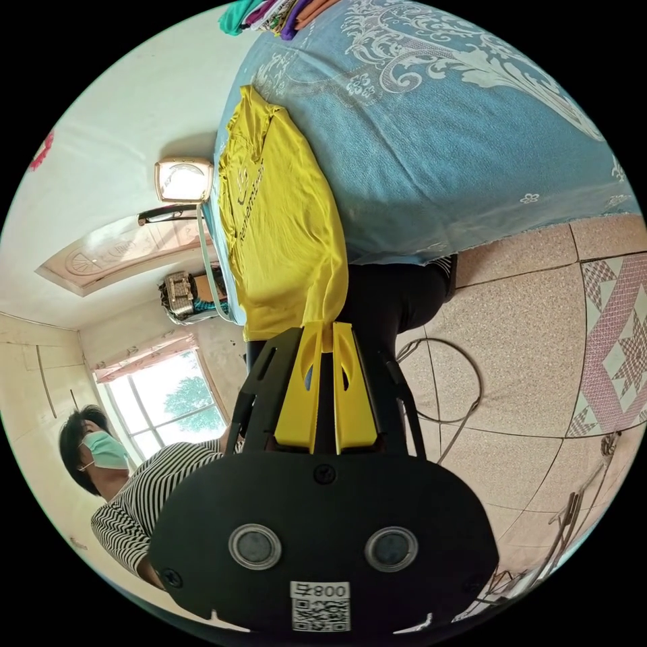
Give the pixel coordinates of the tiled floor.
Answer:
[539, 323]

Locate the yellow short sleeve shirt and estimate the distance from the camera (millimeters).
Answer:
[280, 222], 340 millimeters

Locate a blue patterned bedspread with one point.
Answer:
(445,135)

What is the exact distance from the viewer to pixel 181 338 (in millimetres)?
2586

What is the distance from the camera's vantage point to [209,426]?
292.9cm

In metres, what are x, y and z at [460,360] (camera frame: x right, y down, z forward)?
(0.562, 0.136, 0.645)

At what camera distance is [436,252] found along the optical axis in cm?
33.5

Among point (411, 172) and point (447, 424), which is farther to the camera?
point (447, 424)

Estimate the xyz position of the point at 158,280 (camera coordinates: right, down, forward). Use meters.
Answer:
(-2.229, -0.632, 1.928)

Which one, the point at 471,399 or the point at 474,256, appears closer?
the point at 474,256

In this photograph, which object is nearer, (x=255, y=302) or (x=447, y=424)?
(x=255, y=302)

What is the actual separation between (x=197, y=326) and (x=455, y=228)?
3.52 meters

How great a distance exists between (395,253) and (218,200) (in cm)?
91.8

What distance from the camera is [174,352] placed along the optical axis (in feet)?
8.28

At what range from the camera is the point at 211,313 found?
2497 mm

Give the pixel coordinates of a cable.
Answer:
[451, 384]

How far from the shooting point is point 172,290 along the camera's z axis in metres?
1.97

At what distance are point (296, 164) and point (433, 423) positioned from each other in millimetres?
1143

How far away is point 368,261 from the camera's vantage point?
315 mm

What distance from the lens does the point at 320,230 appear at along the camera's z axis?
0.24 meters

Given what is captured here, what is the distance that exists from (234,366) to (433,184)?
3.60 metres
